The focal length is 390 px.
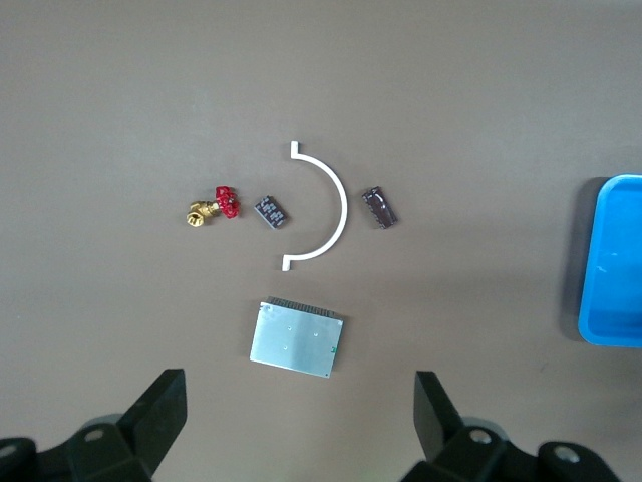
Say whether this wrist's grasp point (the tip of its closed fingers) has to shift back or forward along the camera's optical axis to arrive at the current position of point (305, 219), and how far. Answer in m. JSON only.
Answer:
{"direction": "forward", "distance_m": 0.450}

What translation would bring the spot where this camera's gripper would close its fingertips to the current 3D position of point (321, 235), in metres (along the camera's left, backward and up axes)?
(-0.006, -0.453, 0.078)

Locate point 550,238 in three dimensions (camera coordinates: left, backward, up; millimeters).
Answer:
(-357, -610, 11)

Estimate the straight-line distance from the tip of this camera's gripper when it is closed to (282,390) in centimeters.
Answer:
53.1

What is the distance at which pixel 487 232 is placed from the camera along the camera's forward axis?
0.61 meters

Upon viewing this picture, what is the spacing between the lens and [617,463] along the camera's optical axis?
26.13 inches

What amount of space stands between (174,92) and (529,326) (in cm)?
67.4

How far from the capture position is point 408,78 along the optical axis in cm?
57.7

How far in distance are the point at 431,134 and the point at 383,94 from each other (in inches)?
3.69

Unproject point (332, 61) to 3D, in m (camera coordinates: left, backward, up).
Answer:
(-0.012, -0.576, 0.273)

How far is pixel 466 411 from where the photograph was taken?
656mm

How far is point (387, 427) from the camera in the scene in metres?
0.67

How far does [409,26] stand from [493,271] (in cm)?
39.4

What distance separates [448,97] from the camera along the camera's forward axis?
1.904 feet

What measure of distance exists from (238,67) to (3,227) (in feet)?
1.51

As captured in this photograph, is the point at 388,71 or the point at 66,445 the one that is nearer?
the point at 66,445

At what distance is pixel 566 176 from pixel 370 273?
336 mm

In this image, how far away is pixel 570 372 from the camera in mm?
642

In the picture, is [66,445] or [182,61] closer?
[66,445]

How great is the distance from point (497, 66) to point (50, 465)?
0.66 metres

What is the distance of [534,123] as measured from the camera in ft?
1.91

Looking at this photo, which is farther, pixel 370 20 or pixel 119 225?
pixel 119 225

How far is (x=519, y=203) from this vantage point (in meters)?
0.60

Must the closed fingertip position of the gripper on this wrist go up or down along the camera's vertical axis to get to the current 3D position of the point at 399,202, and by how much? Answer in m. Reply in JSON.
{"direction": "up", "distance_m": 0.129}

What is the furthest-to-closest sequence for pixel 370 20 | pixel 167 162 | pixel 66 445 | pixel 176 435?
pixel 167 162
pixel 370 20
pixel 176 435
pixel 66 445

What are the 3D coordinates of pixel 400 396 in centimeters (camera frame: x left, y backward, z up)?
(-12.9, -65.6, -25.5)

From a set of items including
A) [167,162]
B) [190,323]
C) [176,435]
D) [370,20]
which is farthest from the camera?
[190,323]
